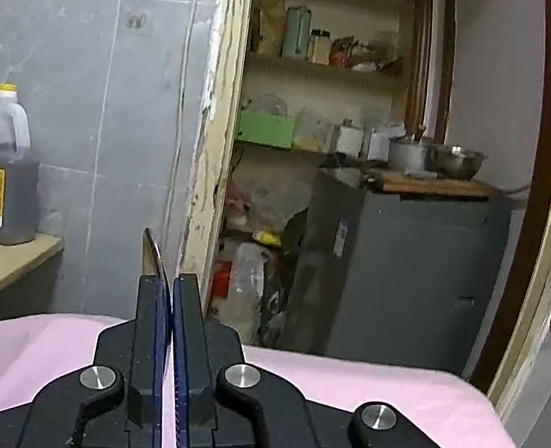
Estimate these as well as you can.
Q: Depth check: is the surface at [515, 86] in front of the surface at [251, 181] from the camera's point of view? True or false?
A: true
Q: Quick one: the surface at [398, 187] or the surface at [329, 257], which is farther out from the camera?
A: the surface at [329, 257]
Q: Does the surface at [396, 261] fall at a range of less than 2800 mm from the camera? True or false?
A: true
Q: how far is it the surface at [329, 257] to the surface at [125, 255]
A: ~713 mm
Q: What distance is the surface at [125, 255] from the camera at?
A: ~720 mm
Q: What depth does the camera see the surface at [67, 261] at?
A: ~714 mm
